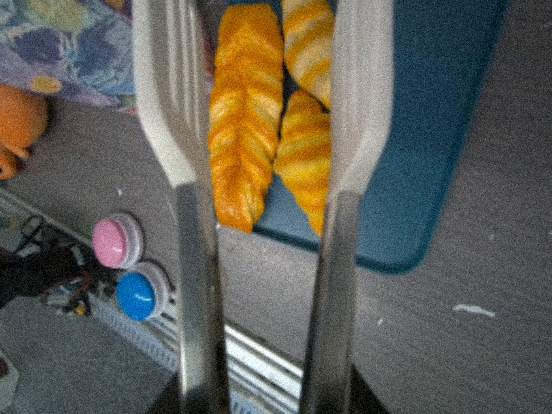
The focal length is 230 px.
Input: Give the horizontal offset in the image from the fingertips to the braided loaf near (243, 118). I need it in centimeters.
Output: It's 2.4 cm left.
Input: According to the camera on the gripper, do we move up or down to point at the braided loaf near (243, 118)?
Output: Nudge it up.
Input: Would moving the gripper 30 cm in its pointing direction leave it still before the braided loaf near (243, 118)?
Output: no
